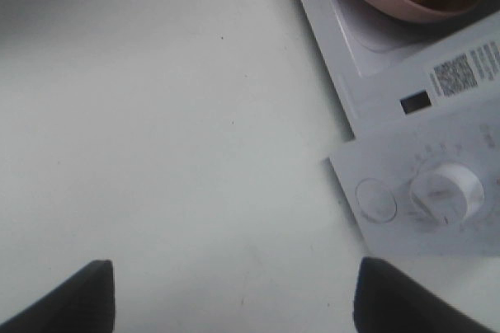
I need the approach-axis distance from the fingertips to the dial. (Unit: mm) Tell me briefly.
About 119 mm, forward only.
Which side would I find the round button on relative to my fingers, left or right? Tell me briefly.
The round button? right.
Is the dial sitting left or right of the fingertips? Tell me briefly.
For the dial, it's right.
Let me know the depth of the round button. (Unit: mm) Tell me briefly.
Its depth is about 310 mm.
